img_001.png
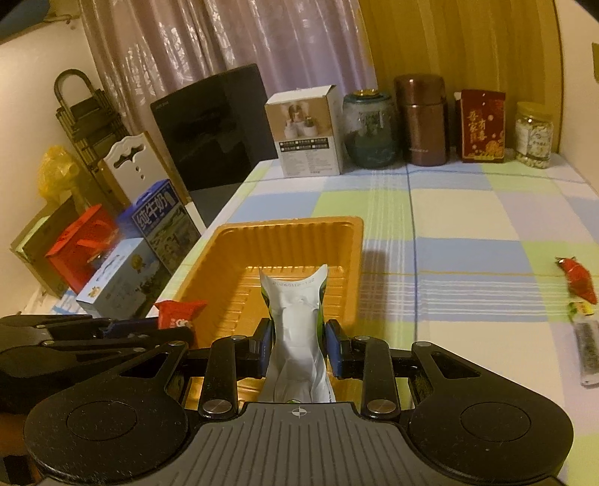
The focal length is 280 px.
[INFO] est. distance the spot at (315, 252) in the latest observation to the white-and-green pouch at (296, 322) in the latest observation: 256 mm.
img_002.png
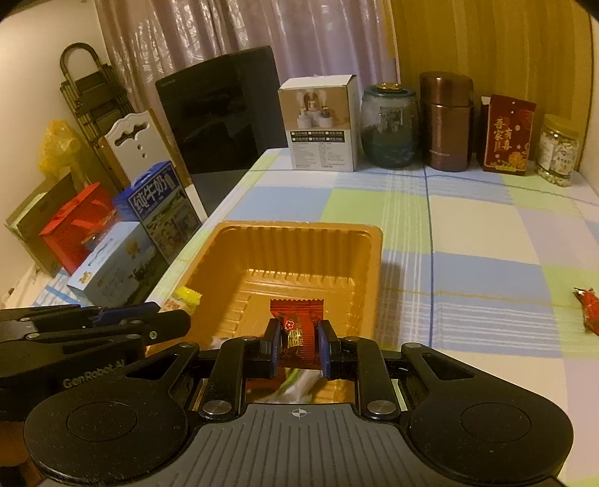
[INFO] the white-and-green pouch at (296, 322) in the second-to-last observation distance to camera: 132 mm.
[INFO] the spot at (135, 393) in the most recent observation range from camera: 56 mm.
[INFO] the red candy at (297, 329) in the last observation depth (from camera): 141 mm.
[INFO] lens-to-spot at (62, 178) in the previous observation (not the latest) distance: 1210 mm.
